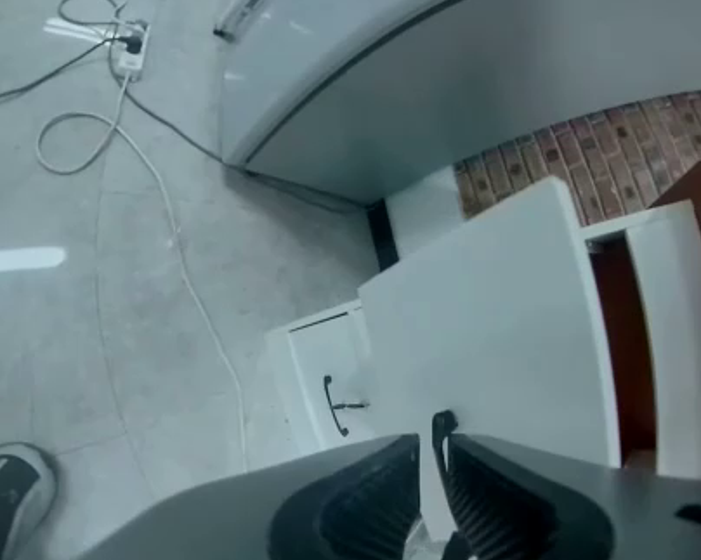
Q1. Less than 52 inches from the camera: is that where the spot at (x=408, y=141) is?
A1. Yep

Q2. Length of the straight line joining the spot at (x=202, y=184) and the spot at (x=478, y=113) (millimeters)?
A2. ~625 millimeters

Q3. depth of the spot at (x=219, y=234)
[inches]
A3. Approximately 22.1 inches.

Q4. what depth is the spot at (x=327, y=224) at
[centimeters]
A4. Around 79.5 centimeters.

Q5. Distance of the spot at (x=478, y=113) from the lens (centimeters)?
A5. About 50.8 centimeters from the camera.

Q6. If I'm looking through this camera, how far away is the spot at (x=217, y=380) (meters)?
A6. I'd estimate 0.474 meters.

